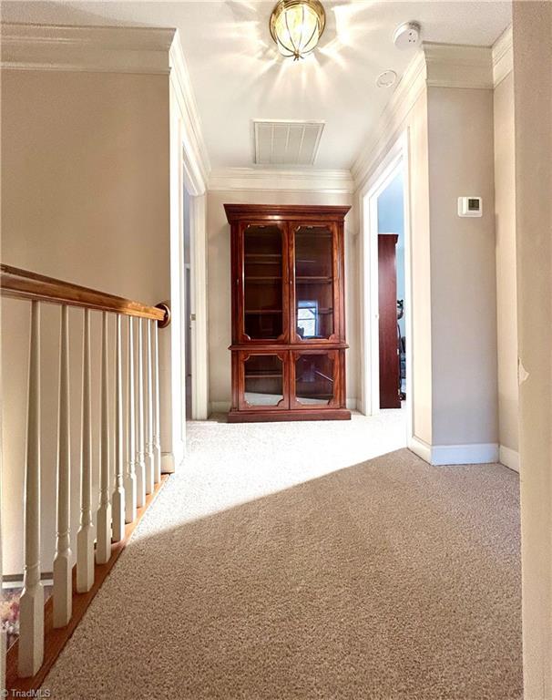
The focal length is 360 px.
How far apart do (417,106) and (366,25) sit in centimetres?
50

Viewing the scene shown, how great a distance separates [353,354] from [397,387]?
1.79 feet

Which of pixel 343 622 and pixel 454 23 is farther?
pixel 454 23

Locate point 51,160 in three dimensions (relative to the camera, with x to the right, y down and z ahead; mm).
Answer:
(-1165, -980, 1850)

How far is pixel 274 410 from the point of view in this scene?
3057 mm

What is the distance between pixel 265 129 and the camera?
2646mm

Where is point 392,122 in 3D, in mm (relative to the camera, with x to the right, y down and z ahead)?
(771, -1509, 2367)

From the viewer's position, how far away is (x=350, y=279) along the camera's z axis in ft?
11.5

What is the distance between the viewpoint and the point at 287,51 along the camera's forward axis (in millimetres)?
1824

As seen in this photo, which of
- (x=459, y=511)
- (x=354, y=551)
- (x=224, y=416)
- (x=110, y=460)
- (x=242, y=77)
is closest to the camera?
(x=354, y=551)

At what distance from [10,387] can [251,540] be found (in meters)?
1.46

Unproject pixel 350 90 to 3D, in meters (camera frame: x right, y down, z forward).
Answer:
(0.46, -1.61, 2.22)

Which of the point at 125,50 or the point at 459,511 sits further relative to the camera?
the point at 125,50

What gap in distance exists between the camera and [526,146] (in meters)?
0.46

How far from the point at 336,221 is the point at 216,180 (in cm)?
121

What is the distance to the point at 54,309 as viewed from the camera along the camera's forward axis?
177 centimetres

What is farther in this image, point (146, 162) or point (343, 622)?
point (146, 162)

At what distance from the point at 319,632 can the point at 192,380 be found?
2505 mm

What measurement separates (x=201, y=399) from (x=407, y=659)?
102 inches

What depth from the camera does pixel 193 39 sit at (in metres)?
1.82

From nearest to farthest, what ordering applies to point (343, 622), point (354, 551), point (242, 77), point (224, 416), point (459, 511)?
point (343, 622) < point (354, 551) < point (459, 511) < point (242, 77) < point (224, 416)

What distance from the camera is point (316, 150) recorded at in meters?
3.00

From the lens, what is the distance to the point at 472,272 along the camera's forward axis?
193 centimetres
